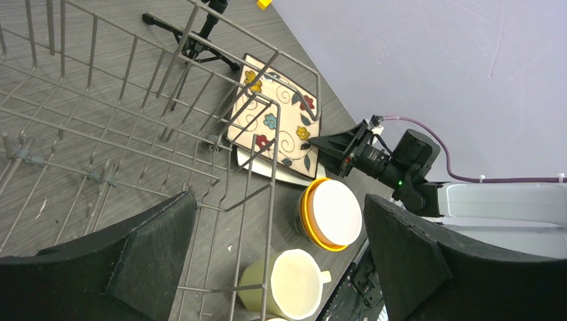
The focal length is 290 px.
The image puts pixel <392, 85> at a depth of 739 mm.
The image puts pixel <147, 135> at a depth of 441 mm.
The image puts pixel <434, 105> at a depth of 707 mm.
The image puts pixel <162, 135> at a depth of 443 mm.
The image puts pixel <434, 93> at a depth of 694 mm.
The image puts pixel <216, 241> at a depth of 440 mm.
